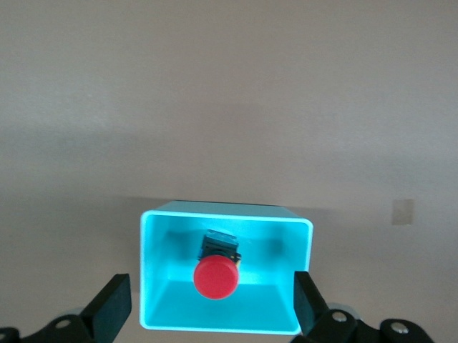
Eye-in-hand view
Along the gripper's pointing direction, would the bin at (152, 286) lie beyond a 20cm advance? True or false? false
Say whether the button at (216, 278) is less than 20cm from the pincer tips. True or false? true
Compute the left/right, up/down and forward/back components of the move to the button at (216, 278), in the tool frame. You'd move 0.2cm left, 2.9cm down and 6.1cm forward.
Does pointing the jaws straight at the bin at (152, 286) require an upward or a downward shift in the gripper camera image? Down, in the image.
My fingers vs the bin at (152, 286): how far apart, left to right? Looks like 6.4cm left.
